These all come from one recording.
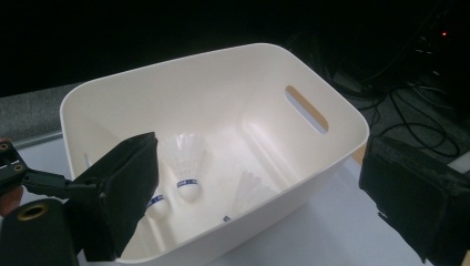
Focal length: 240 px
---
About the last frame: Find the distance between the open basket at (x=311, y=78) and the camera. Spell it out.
twenty-nine centimetres
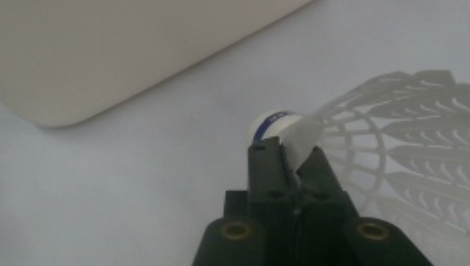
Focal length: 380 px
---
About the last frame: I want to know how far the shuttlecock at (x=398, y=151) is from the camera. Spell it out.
fourteen centimetres
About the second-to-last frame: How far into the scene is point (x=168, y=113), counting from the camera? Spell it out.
thirty-one centimetres
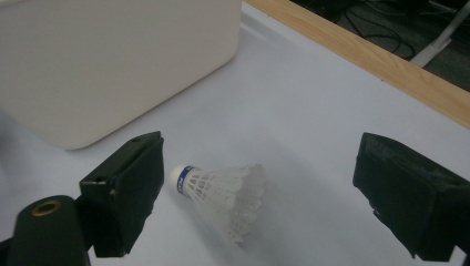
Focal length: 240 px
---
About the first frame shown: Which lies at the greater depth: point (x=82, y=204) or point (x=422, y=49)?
point (x=422, y=49)
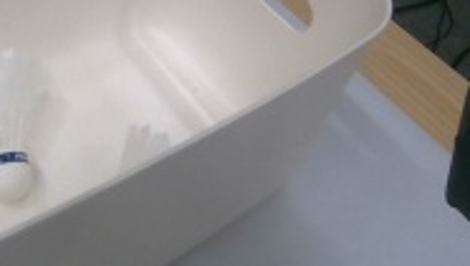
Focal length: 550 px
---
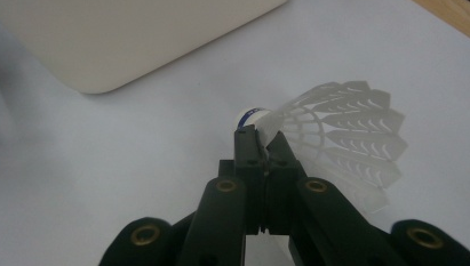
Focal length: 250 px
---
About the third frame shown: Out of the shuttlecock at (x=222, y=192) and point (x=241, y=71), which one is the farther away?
point (x=241, y=71)
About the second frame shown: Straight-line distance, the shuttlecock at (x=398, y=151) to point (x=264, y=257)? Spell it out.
ten centimetres
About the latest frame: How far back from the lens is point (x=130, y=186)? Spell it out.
seventeen centimetres
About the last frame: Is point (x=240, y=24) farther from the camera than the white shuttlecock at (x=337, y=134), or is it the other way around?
point (x=240, y=24)
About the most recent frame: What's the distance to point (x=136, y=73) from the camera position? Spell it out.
nineteen centimetres
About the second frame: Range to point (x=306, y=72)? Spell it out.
twenty-six centimetres
